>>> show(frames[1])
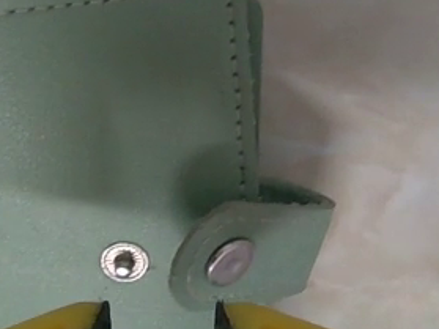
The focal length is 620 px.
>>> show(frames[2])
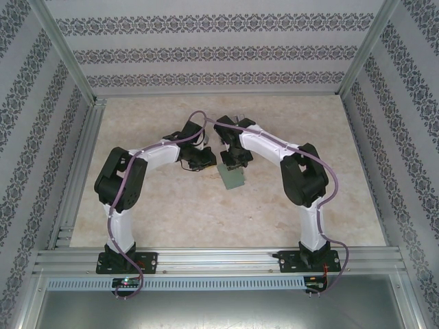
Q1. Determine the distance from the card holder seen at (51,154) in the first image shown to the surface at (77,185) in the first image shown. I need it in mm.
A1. 7 mm

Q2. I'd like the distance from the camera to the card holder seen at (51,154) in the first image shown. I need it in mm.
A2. 104 mm

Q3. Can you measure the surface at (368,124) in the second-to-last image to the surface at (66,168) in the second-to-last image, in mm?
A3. 65 mm

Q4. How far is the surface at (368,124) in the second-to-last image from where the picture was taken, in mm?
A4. 134 mm

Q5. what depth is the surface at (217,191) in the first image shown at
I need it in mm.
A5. 112 mm

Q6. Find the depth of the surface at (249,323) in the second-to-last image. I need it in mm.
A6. 84 mm

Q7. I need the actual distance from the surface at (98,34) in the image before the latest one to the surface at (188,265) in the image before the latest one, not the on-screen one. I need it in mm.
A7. 41 mm

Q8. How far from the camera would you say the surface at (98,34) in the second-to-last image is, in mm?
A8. 96 mm

